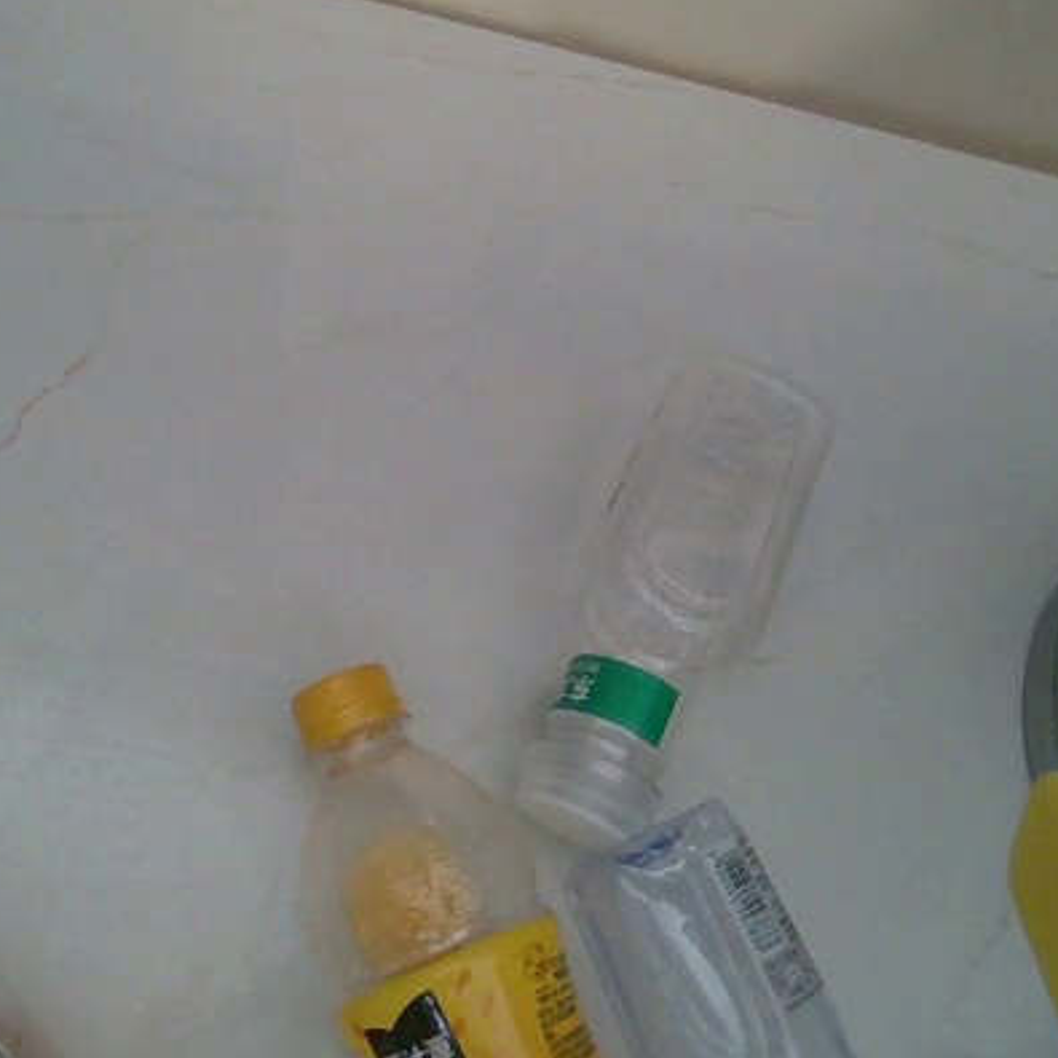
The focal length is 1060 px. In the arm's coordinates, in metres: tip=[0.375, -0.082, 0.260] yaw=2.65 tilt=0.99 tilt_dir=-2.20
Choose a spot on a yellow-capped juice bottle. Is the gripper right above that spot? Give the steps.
Yellow-capped juice bottle: pixel (419, 882)
Spot straight below the gripper: (327, 979)
Gap right in the image ≈ 0.020 m
Gap up in the image ≈ 0.021 m
Image right, in the arm's axes = (cos(yaw), sin(yaw)) = (cos(2.65), sin(2.65)) = (-0.882, 0.472)
Image up, in the arm's axes = (-sin(yaw), cos(yaw)) = (-0.472, -0.882)
Move = gap right · image right + gap up · image up = 0.020 · (-0.882, 0.472) + 0.021 · (-0.472, -0.882) = (-0.028, -0.009) m
Goal = tip + move = (0.375, -0.082) + (-0.028, -0.009) = (0.347, -0.091) m
Length of the move = √((-0.028)² + (-0.009)²) = 0.029 m
Lined up (within 0.02 m)? 0.029 ≥ 0.02, so no
